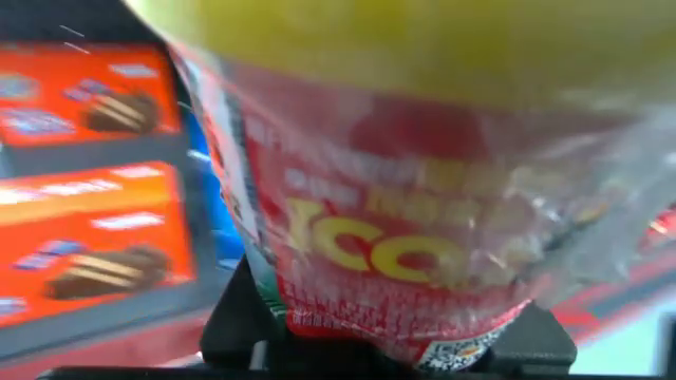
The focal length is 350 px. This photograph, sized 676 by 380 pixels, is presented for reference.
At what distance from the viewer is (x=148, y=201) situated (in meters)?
0.232

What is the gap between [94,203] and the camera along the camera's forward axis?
22.2 centimetres

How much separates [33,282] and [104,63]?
0.242 m

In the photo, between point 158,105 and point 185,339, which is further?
point 158,105

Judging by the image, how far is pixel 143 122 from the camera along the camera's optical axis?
41.4 cm

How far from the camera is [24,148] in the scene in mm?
378

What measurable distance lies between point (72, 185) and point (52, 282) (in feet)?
0.246

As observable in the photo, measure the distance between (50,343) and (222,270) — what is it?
0.429ft

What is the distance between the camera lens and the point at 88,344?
259 millimetres

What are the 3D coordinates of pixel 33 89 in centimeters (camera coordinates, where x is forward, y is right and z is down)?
(34.8, -30.3, -10.0)

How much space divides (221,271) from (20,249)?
0.143 meters

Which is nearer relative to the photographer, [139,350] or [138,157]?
[139,350]

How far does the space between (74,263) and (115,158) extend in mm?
218

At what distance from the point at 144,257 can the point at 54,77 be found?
23.3 centimetres

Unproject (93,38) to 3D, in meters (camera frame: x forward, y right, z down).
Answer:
(0.374, -0.261, -0.162)

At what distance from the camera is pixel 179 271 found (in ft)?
0.936

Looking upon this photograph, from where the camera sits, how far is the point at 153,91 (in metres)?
0.396

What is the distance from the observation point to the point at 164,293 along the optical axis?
296 mm

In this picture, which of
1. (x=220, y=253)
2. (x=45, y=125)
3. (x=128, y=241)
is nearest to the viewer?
(x=128, y=241)

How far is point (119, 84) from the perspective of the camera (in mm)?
377

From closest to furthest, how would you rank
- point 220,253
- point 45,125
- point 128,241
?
point 128,241 < point 220,253 < point 45,125

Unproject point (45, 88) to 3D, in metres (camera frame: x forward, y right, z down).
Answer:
(0.351, -0.294, -0.102)
